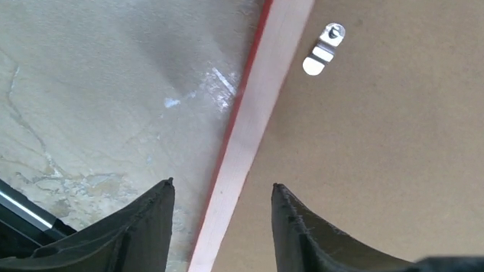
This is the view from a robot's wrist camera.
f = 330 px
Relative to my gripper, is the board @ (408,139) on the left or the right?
right

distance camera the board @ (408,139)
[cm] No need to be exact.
18 cm

